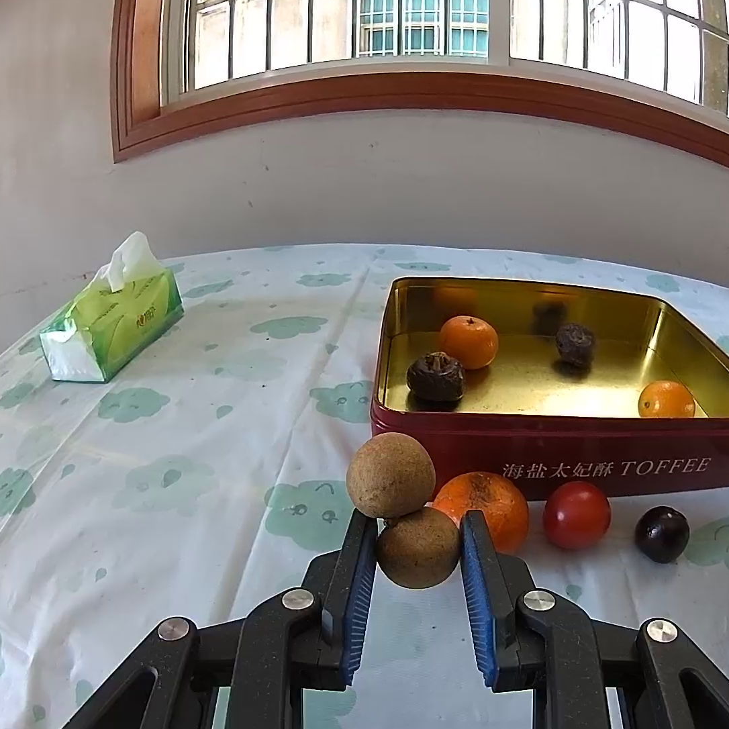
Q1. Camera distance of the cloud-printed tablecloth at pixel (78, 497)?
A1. 185 millimetres.

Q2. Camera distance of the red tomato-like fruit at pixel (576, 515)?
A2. 163 millimetres.

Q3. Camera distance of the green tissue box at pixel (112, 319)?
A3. 281 millimetres.

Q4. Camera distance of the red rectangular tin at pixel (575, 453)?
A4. 181 millimetres.

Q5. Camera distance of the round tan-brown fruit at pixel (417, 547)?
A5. 109 millimetres.

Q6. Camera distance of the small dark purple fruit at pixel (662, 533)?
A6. 158 millimetres.

